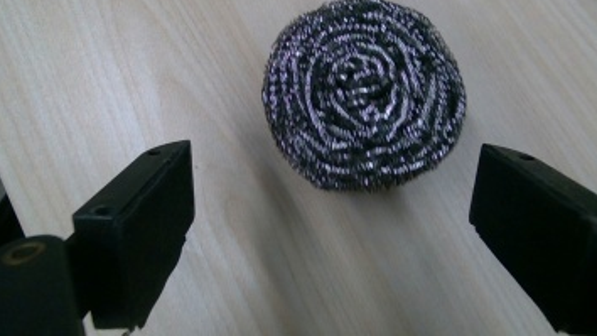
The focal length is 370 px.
Tell me the width of the scourer in the real world. Use a full sentence.
Answer:
To fit around the scourer, the fingers should spread 2.2 inches.
